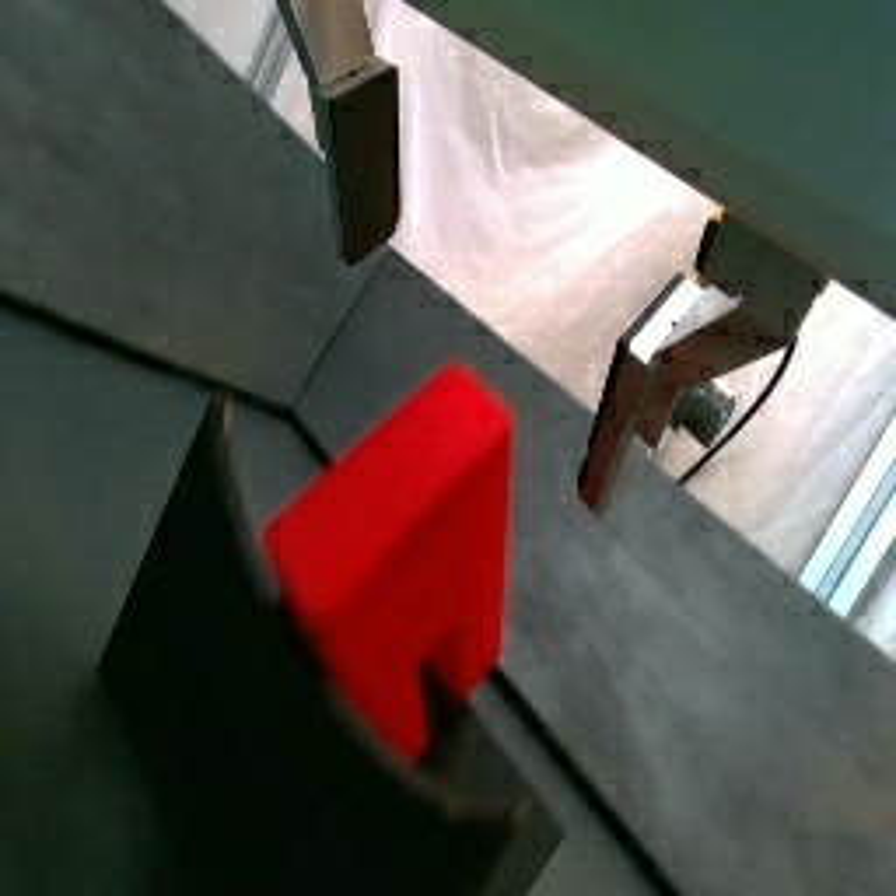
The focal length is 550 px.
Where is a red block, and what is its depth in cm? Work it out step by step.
Location: (393, 565)
Opposite edges: (322, 658), (507, 491)
Size in the image = √((507 − 322)² + (658 − 491)²) = 249 px
Physical size ≈ 6.1 cm
Distance = focal length × physical size ÷ size in the image = 550 × 6.1 ÷ 249 = 13.5 cm
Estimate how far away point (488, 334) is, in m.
0.53
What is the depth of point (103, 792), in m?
0.14
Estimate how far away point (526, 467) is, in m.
0.43
